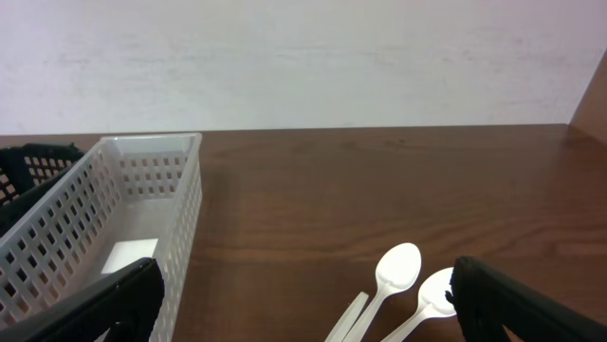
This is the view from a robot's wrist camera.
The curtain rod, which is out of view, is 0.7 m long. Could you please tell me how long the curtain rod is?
The curtain rod is 0.7 m long.
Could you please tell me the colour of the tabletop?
Dark brown
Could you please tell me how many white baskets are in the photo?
One
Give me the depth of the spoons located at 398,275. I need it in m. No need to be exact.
0.29 m.
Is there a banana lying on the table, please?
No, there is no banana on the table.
